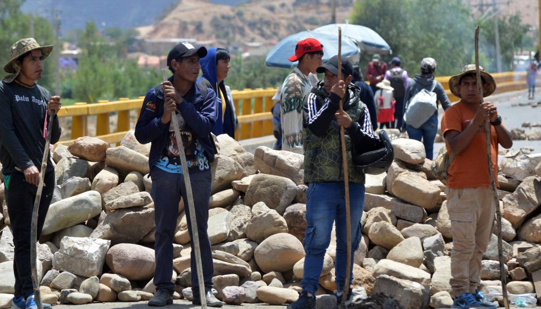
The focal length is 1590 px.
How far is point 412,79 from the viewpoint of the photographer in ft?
67.8

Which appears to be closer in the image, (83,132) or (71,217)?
(71,217)

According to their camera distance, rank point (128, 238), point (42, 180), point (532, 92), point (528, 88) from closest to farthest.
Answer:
point (42, 180), point (128, 238), point (532, 92), point (528, 88)

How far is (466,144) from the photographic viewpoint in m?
11.2

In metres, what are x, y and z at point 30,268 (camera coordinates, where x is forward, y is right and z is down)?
(11.31, -1.71, 0.81)

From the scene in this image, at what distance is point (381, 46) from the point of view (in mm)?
32072

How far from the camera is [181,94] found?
1154 centimetres

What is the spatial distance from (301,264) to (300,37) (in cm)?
1329

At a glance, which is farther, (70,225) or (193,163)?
(70,225)

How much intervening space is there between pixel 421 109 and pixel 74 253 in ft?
22.9

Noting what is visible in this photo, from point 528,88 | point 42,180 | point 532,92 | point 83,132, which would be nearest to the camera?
point 42,180

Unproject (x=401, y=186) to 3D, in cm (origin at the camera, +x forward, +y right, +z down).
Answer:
(1540, 127, 31)

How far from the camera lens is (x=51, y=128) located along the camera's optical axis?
11300 mm

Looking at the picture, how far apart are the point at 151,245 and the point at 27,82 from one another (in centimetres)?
345

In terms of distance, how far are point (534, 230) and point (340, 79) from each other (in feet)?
14.4

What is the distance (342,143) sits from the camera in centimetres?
1095

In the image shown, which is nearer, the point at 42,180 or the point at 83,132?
the point at 42,180

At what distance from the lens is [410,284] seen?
11597mm

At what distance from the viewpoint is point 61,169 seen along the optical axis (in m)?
15.9

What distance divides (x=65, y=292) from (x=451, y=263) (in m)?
2.98

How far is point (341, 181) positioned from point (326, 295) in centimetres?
110

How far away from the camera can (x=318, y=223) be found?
11.2 m

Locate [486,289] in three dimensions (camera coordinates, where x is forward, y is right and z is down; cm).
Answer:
(1304, 177, 111)
